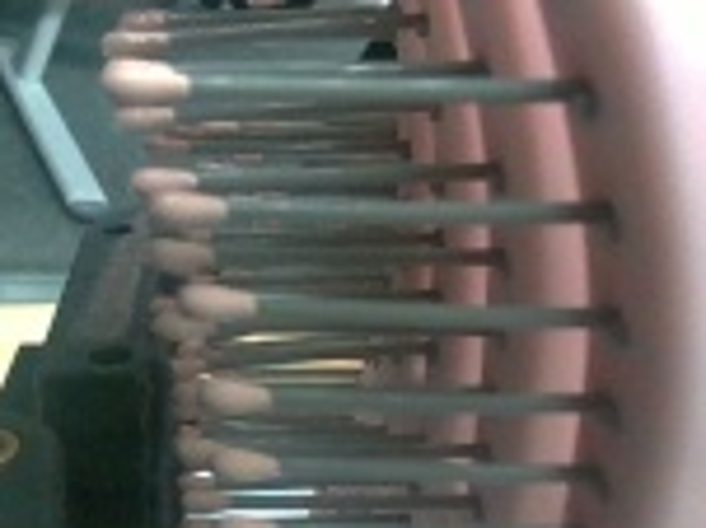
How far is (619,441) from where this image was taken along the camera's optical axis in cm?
6.5

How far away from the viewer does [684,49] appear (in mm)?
56

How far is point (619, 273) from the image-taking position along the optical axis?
0.201 feet

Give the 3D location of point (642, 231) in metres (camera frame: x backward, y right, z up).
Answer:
(-0.060, 0.016, 0.002)

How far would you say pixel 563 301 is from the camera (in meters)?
0.065

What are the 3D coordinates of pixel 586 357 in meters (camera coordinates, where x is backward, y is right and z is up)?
(-0.065, 0.014, -0.006)

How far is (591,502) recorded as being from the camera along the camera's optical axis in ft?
0.222

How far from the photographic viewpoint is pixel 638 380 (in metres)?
0.063

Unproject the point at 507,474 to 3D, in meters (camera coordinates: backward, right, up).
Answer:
(-0.069, 0.010, -0.014)

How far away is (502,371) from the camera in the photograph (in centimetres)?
6.9

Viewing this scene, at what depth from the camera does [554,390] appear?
0.067m

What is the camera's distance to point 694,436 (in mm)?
63
